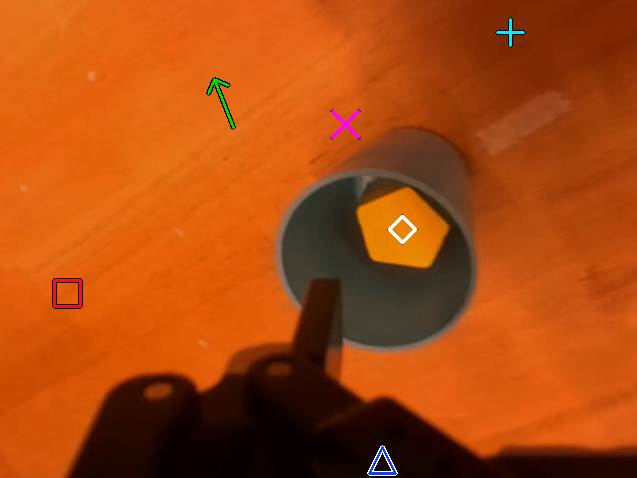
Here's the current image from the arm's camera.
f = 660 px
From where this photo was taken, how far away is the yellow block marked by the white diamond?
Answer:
Approx. 11.1 inches.
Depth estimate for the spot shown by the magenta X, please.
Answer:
Approx. 13.4 inches.
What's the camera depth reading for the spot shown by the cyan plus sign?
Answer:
Approx. 11.7 inches.
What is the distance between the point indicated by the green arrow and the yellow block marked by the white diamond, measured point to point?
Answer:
Approx. 5.4 inches.
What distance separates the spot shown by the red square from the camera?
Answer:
Approx. 17.5 inches.
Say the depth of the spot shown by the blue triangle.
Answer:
Approx. 3.3 inches.
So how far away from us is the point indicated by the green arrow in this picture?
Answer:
Approx. 13.8 inches.
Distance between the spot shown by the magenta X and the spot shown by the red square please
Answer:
Approx. 8.8 inches.
